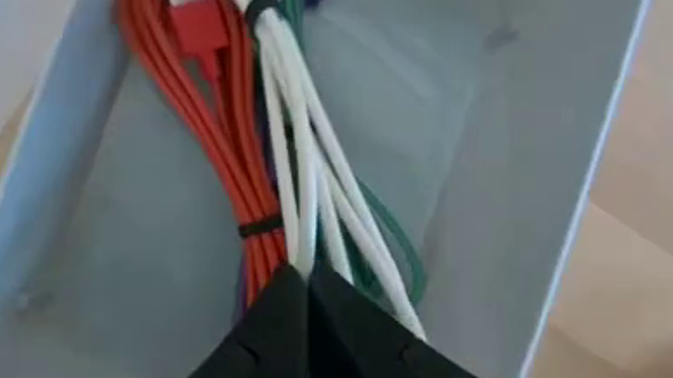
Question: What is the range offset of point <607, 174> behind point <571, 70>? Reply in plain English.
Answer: Measured from the camera, point <607, 174> sits behind point <571, 70> by 0.061 m.

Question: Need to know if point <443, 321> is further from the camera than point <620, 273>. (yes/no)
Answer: No.

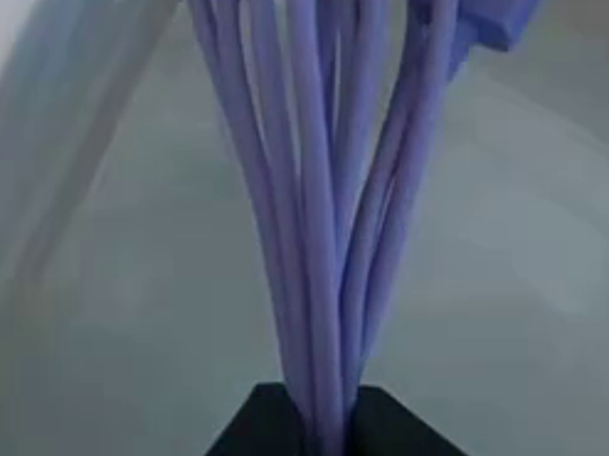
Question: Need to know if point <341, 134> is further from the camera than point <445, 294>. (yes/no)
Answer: No.

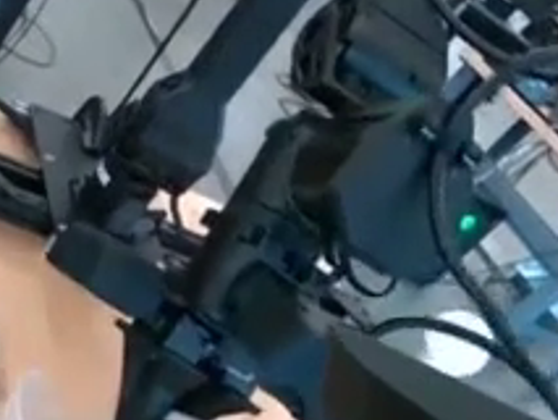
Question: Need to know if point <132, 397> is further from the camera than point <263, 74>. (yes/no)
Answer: No.

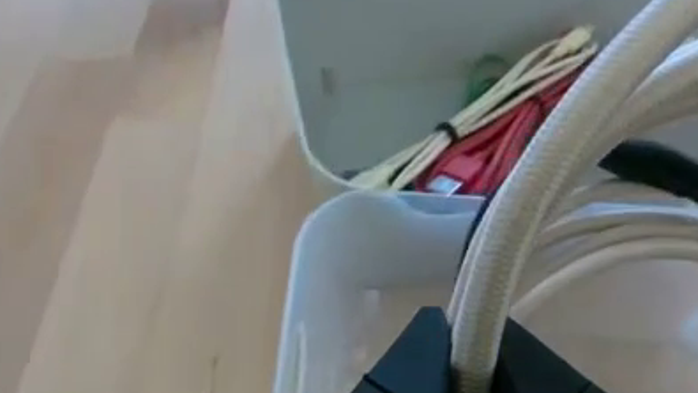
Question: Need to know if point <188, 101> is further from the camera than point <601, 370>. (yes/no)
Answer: Yes.

